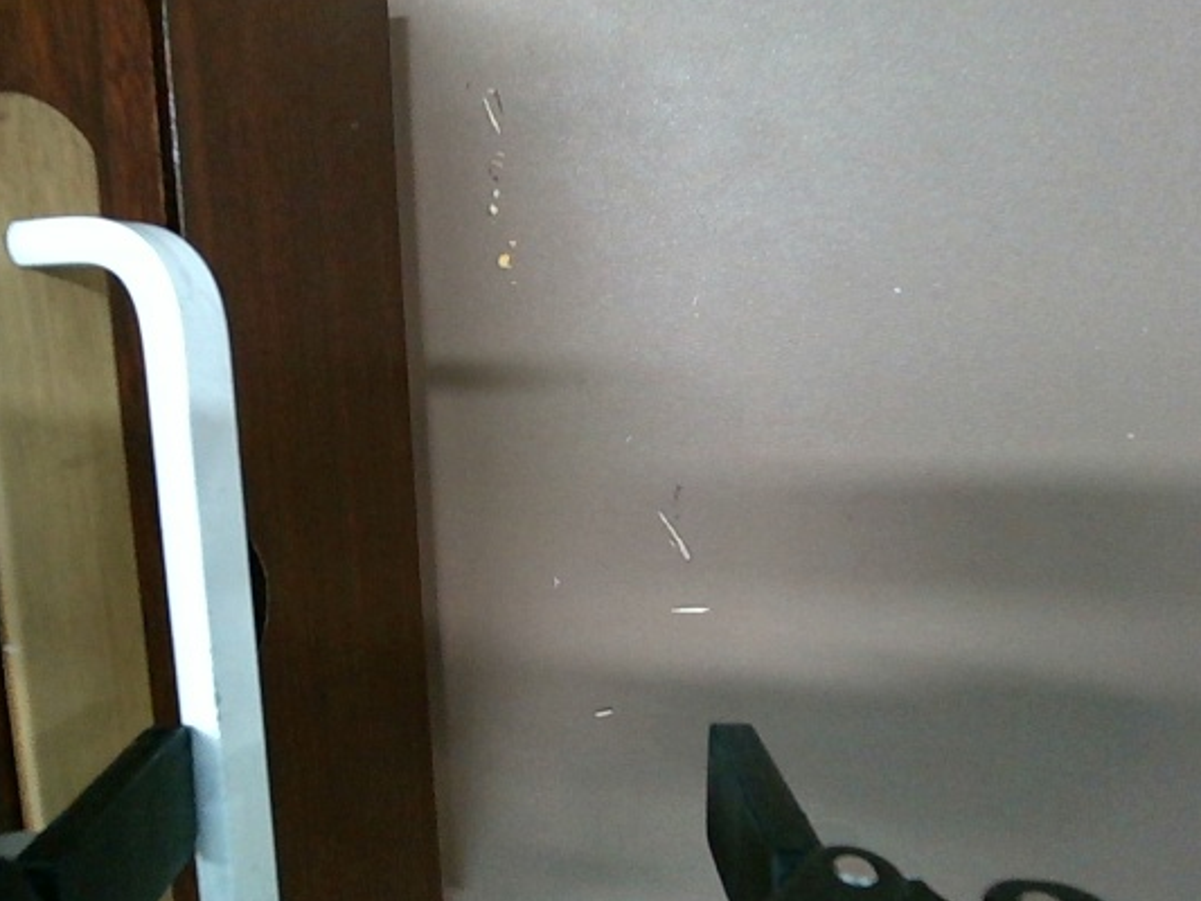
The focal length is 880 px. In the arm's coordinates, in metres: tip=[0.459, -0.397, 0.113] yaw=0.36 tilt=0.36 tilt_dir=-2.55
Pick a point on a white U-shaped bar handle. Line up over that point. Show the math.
White U-shaped bar handle: pixel (167, 280)
Going straight down, the gripper lands at: (608, 547)
Error right in the picture ≈ -0.033 m
Error up in the picture ≈ 0.088 m
Picture right, in the arm's axes = (cos(yaw), sin(yaw)) = (cos(0.36), sin(0.36)) = (0.936, 0.352)
Picture up, in the arm's axes = (-sin(yaw), cos(yaw)) = (-0.352, 0.936)
Move = error right × picture right + error up × picture up = -0.033 × (0.936, 0.352) + 0.088 × (-0.352, 0.936) = (-0.062, 0.071) m
Target = tip + move = (0.459, -0.397) + (-0.062, 0.071) = (0.397, -0.326) m
Distance to move = √((-0.062)² + 0.071²) = 0.094 m
Already lined up (within 0.02 m)? 0.094 ≥ 0.02, so no
